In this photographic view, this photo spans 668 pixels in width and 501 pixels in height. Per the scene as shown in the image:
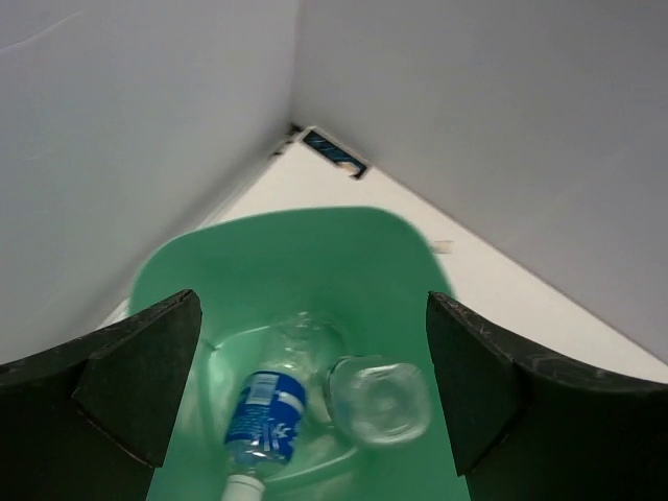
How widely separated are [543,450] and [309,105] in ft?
1.96

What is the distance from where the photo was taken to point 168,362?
0.12 metres

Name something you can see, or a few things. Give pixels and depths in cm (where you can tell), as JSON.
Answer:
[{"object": "clear label-free bottle", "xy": [381, 399]}, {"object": "bin", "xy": [314, 252], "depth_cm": 34.5}, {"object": "blue-label bottle", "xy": [266, 419]}]

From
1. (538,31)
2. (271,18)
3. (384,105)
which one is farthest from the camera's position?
(384,105)

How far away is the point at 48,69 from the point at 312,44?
332mm

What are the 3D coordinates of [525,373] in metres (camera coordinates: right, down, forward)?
(0.037, 0.022, 0.075)

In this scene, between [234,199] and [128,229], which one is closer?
[128,229]

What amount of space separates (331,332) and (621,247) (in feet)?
1.15

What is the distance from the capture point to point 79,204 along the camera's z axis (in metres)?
0.36

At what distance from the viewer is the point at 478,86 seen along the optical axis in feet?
1.39

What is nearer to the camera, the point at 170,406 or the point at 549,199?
the point at 170,406

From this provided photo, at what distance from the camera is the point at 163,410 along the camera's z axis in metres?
0.12

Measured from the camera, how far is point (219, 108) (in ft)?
1.51

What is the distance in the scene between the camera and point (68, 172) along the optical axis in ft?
1.08

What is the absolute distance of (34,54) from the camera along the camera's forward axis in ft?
0.82

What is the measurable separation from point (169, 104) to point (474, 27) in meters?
0.30

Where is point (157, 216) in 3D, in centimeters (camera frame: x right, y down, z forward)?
(-20.0, -4.5, 48.4)

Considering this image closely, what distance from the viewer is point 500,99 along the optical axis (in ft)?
1.38
